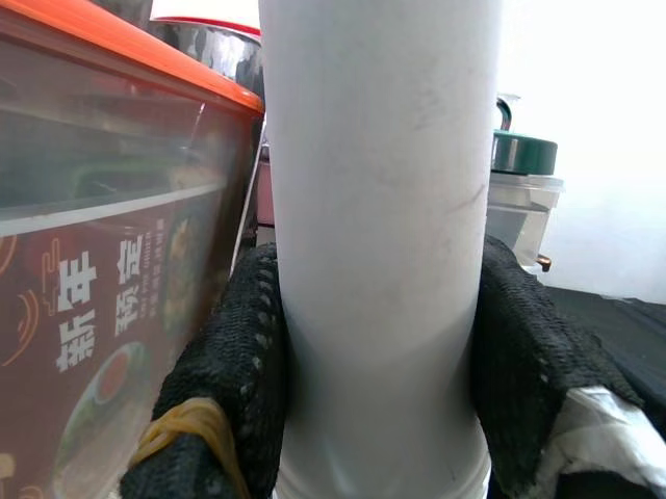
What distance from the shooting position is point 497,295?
2.63 inches

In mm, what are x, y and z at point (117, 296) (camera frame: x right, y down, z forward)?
(-121, 30, 239)

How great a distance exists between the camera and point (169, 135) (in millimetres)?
276

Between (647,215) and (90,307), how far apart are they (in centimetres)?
101.9

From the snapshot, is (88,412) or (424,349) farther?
(88,412)

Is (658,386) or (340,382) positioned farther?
(658,386)

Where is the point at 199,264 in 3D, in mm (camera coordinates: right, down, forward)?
(-112, 18, 360)

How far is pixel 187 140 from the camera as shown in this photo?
306 mm

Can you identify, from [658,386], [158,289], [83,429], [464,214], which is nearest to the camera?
[464,214]

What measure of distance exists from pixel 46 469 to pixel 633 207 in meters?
1.02

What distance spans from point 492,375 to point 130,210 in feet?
0.74

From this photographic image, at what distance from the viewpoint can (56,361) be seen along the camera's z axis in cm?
19.8

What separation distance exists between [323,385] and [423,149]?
0.04m

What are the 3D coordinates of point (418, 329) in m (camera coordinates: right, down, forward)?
(0.013, 0.013, 0.063)

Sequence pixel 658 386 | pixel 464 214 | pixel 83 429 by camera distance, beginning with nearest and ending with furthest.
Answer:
pixel 464 214 < pixel 83 429 < pixel 658 386

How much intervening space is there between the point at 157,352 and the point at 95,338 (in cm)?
8.9

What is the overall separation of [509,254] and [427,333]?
0.082ft

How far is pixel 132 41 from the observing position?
0.20 m

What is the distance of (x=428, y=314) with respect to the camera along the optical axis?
62 millimetres

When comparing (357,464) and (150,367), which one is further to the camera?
(150,367)

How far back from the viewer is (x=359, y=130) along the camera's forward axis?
55 mm

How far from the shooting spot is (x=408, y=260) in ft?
0.19

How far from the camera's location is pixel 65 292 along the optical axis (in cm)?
19.4
